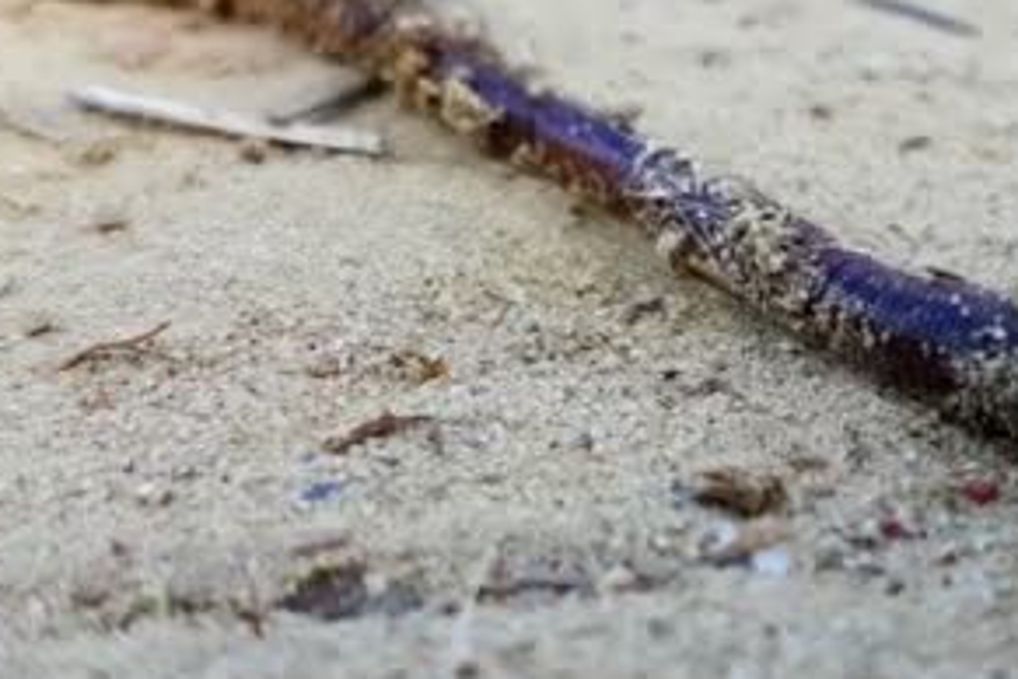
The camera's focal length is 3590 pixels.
Question: By what amount is the thin stick near 225,120 deeper than the point at 176,582? Use cm.
Answer: Approximately 5.7 centimetres.

Question: What is the distance between the camera and the point at 124,337? Use cm.
Answer: Roughly 19.9 centimetres from the viewpoint.

Question: Range to the point at 8,155? Use cm.
Answer: 22.4 centimetres or so.

Question: Check whether the distance from the camera to the point at 449,659 is below 34 centimetres.
Answer: Yep.

Question: What's the 3D distance the thin stick near 225,120 to the point at 8,155? Use cm.
Answer: The distance is about 1.4 centimetres.

